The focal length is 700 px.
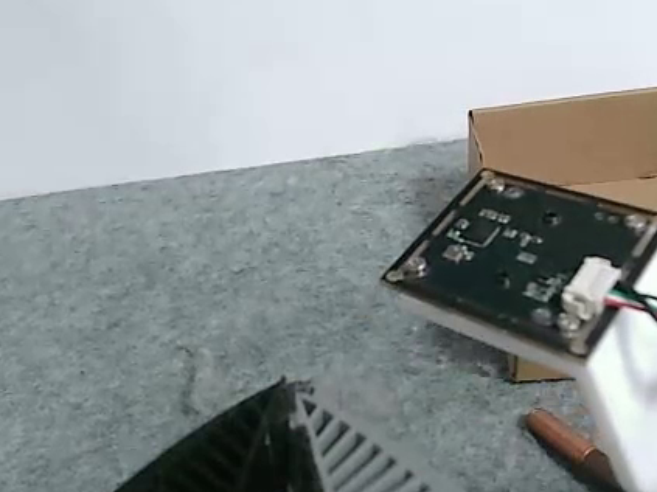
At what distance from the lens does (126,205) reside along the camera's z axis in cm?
45.8

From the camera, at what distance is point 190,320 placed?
13.61 inches

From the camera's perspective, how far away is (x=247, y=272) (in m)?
0.375

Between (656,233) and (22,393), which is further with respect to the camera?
(22,393)

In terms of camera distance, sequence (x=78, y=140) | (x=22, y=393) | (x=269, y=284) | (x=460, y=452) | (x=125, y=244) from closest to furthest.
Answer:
(x=460, y=452) < (x=22, y=393) < (x=269, y=284) < (x=125, y=244) < (x=78, y=140)

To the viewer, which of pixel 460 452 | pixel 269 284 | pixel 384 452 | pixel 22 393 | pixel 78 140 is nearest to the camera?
pixel 384 452

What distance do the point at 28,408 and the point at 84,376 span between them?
2.7cm

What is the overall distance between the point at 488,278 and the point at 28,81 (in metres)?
0.414

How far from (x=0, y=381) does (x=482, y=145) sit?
0.885 ft

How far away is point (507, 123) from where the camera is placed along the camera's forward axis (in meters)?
0.372

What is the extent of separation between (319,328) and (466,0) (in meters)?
0.223

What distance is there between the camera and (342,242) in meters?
0.384

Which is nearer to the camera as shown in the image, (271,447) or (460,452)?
(271,447)

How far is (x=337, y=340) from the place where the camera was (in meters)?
0.317

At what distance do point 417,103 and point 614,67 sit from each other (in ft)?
0.399

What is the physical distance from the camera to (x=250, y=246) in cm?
39.6

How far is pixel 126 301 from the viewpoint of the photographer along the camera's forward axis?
36.8cm

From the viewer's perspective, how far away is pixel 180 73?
0.449 m

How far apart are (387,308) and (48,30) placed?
276 mm

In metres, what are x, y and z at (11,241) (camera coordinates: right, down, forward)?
(-0.200, -0.003, 0.442)

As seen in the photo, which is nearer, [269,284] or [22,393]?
[22,393]

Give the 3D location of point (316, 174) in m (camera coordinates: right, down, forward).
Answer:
(-0.008, -0.046, 0.455)

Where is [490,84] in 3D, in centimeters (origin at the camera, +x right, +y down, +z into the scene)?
(10.1, -10.1, 45.0)
